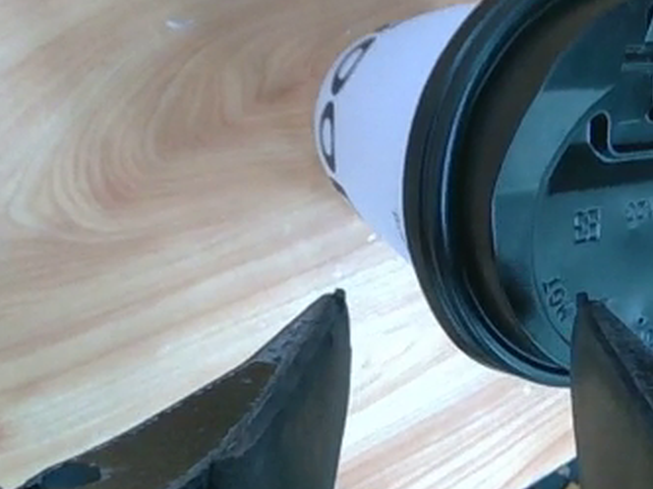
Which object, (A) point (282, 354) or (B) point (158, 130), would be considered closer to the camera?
(A) point (282, 354)

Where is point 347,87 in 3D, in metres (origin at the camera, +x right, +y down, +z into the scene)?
(0.006, -0.042, 0.225)

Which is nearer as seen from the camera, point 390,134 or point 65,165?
point 390,134

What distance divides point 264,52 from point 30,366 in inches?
4.28

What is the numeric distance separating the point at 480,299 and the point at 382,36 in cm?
9.7

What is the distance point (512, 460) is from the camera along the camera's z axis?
1.021ft

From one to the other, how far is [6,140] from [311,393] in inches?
6.12

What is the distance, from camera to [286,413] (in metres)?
0.096

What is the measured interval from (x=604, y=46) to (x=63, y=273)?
16.4cm

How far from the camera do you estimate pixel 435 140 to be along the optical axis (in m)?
0.149

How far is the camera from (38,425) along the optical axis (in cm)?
25.5

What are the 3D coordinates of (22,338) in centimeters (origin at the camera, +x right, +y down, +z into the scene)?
(-8.1, 2.5, 24.9)

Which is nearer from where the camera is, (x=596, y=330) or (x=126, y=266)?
(x=596, y=330)

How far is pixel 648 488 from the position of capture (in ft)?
0.280

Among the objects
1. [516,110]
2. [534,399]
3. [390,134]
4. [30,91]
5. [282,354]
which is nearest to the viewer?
[282,354]

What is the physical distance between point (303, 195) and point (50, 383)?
0.290 ft

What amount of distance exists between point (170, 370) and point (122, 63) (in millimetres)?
90

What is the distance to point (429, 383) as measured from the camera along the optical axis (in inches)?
11.50

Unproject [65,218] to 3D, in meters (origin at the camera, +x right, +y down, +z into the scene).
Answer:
(-0.069, -0.007, 0.244)

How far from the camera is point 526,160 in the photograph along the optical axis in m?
0.143

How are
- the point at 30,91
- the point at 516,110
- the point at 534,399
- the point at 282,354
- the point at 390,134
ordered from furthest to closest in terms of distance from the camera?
the point at 534,399
the point at 30,91
the point at 390,134
the point at 516,110
the point at 282,354

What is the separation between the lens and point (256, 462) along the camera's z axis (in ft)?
0.275

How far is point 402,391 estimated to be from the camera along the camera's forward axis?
29.0 cm
